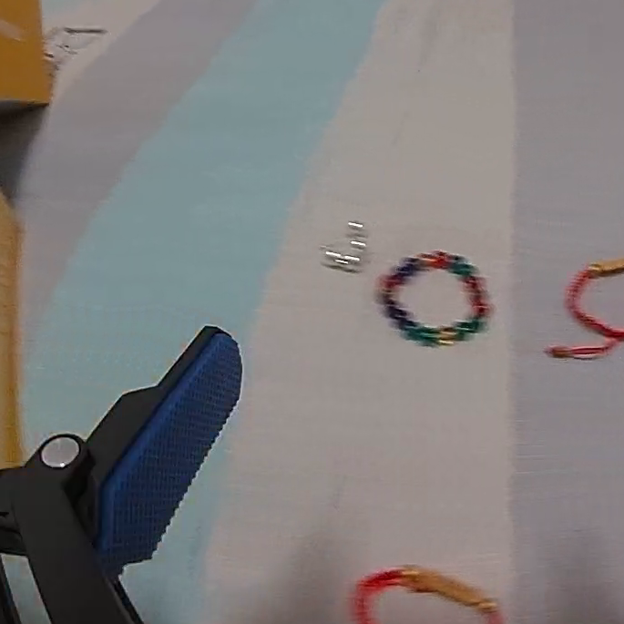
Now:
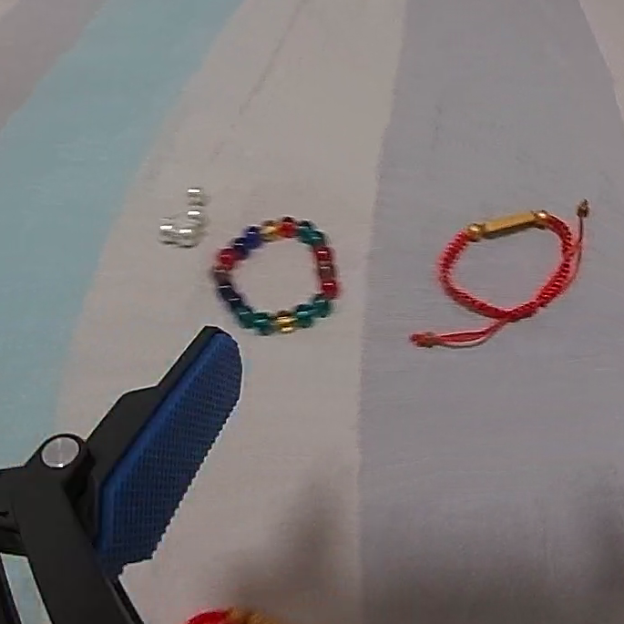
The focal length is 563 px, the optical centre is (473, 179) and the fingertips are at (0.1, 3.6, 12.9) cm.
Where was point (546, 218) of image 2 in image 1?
out of view
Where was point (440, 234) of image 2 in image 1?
[566, 271]
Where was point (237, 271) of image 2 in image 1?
[400, 293]
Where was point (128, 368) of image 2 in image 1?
[308, 375]
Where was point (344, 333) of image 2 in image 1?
[495, 346]
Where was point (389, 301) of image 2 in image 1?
[529, 322]
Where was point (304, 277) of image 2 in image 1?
[459, 301]
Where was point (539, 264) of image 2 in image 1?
out of view
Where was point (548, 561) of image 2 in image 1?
out of view
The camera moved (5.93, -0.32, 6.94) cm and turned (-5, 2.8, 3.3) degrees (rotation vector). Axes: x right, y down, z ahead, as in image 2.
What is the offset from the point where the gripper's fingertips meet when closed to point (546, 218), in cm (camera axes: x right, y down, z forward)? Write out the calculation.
Match in image 1: out of view, so can't triangulate
Estimated depth ≈ 28.5 cm
Right of the camera = (x - centre x) × depth / focal length = (546 - 473) × 28.5 / 563 = 3.7 cm
Down from the camera = (y - centre y) × depth / focal length = (218 - 179) × 28.5 / 563 = 2.0 cm
Offset = (right, down, depth) - fingertips = (3.7, 2.0, 28.5) - (0.1, 3.6, 12.9) = (3.6, -1.6, 15.6) cm
Between the fingers? no
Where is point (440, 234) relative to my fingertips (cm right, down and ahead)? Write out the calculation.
Match in image 1: (566, 271)
Lens distortion: small
With the camera's turn undone = (566, 271) rotated by (5, -2.8, -3.3) degrees = (541, 216)
Parallax in x = 541 - 440 = 101 px
Pixels from centre = 541 - 473 = 68 px
Depth = (focal length × move right - pixels from centre × move ahead) / parallax = (563 × 5.93 - 68 × 6.94) / 101 = (3338.59 - 471.92) / 101 = 2866.67 / 101 = 28.4 cm
Right of the camera = (x - centre x) × depth / focal length = (440 - 473) × 28.4 / 563 = -1.7 cm
Down from the camera = (y - centre y) × depth / focal length = (234 - 179) × 28.4 / 563 = 2.8 cm
Offset = (right, down, depth) - fingertips = (-1.7, 2.8, 28.4) - (0.1, 3.6, 12.9) = (-1.8, -0.8, 15.5) cm
Between the fingers? no
